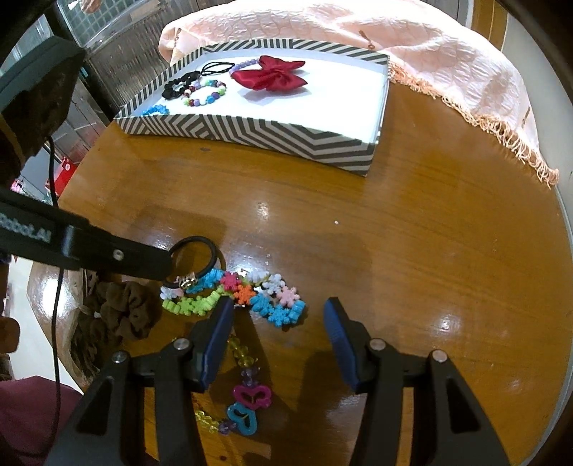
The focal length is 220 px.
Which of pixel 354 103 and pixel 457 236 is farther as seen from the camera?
pixel 354 103

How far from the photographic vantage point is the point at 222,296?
11.3cm

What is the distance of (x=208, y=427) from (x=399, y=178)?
0.758ft

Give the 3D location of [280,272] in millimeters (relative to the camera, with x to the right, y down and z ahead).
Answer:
(2, 18, 138)

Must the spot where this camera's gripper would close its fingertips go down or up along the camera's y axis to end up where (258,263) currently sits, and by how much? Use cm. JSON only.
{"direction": "up", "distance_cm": 2.4}

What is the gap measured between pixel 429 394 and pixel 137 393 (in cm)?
10.6

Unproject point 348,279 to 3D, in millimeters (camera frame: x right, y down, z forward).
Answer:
(45, 22, 131)

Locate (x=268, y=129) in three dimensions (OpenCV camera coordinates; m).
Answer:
(-0.006, -0.087, 0.151)

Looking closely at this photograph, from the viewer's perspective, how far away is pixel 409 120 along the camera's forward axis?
0.183 meters

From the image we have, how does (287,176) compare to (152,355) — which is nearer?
(152,355)

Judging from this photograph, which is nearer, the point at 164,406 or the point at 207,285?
the point at 164,406

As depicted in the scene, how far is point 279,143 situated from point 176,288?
0.131 m

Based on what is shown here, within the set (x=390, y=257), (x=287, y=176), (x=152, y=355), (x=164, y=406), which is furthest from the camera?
(x=287, y=176)

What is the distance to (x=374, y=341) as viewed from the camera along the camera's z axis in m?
0.075

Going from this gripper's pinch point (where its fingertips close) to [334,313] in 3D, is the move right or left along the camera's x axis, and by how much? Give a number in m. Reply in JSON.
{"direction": "right", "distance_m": 0.026}

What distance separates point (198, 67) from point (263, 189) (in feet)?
1.096

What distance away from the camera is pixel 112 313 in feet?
0.377

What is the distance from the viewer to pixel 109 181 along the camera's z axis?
0.675 ft

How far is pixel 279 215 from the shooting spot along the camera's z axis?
154 millimetres

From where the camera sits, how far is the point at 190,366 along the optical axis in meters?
0.067

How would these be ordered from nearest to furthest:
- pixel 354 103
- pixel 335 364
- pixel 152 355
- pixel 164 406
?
pixel 164 406 < pixel 152 355 < pixel 335 364 < pixel 354 103

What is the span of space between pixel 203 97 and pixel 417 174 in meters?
0.271

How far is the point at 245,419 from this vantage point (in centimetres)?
10.1

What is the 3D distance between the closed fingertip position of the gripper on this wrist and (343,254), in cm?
5.2

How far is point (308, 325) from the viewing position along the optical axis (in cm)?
12.3

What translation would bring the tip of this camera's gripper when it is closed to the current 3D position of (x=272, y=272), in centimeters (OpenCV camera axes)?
(-0.4, -1.9, 0.9)

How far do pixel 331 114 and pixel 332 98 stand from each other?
0.034 m
